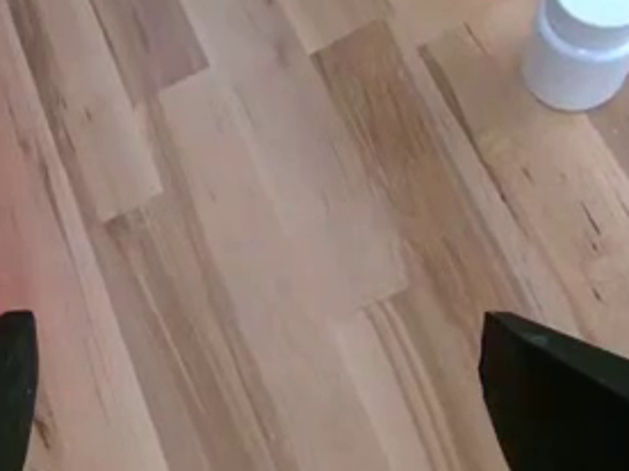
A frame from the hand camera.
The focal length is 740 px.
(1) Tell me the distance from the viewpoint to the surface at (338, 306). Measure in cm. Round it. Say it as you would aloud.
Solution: Thirty-two centimetres.
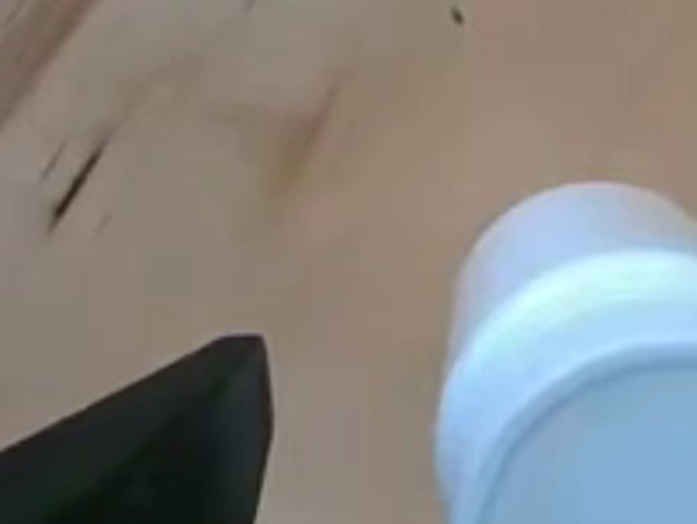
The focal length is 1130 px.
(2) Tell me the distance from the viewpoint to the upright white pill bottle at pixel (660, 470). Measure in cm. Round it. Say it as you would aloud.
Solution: Eight centimetres.
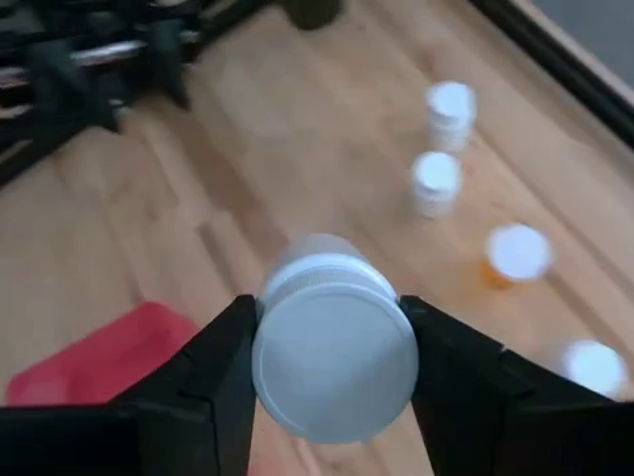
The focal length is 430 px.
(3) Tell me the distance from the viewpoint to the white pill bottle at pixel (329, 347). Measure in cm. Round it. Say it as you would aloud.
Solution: Nine centimetres.
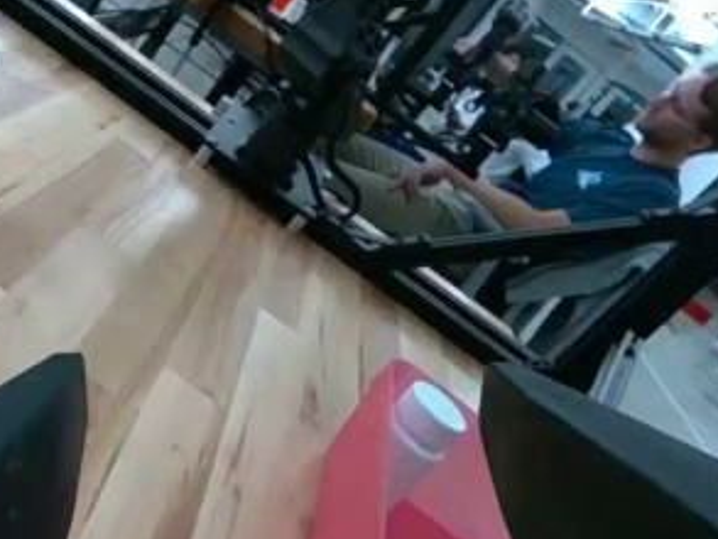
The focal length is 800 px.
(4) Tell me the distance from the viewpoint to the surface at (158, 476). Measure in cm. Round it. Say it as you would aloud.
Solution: Thirty-five centimetres.
